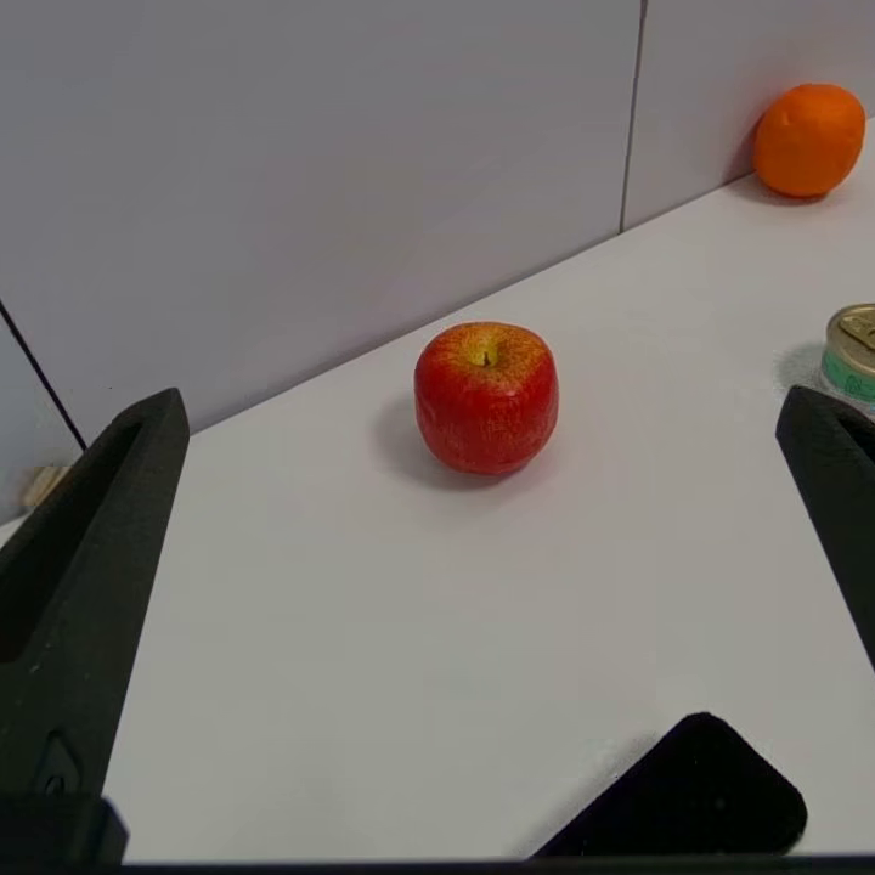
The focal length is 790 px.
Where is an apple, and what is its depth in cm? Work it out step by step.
Position in the image: (479, 408)
Edge pixels: (486, 321), (486, 476)
Size in the image = 476 - 321 = 155 px
True size ≈ 8.5 cm
Distance from the camera = focal length * true size / size in the image = 790 * 8.5 / 155 = 43.3 cm
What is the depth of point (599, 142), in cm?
53.1
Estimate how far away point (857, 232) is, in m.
0.572
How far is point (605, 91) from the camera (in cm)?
50.5
